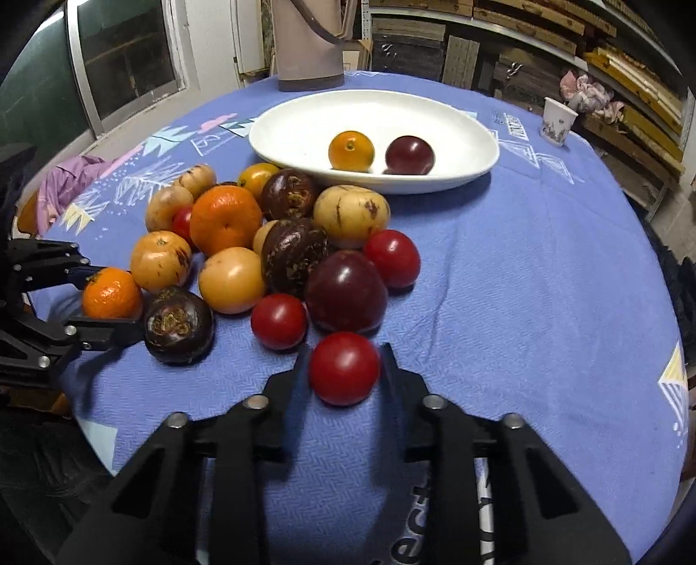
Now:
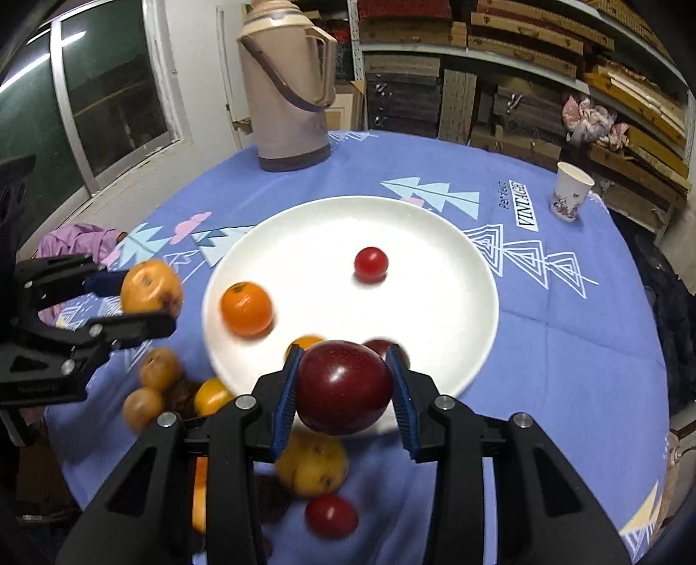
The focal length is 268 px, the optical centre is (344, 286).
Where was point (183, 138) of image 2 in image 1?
[190, 86]
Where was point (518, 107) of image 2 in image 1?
[518, 74]
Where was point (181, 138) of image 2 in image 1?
[187, 86]
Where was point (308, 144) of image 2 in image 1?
[327, 70]
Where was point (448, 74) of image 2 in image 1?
[452, 40]
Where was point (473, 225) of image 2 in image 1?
hidden
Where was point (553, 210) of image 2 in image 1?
[542, 134]
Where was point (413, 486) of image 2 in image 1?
[455, 255]
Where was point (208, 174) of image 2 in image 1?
[228, 95]
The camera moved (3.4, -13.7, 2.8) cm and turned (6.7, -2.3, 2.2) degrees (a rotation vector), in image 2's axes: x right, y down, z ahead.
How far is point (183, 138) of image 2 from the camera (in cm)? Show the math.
Same point in image 1: (190, 86)
Lens distortion: too large to triangulate
Depth ≈ 109.4 cm
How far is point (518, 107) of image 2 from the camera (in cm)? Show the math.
Same point in image 1: (518, 74)
Lens distortion: too large to triangulate
Depth ≈ 82.0 cm
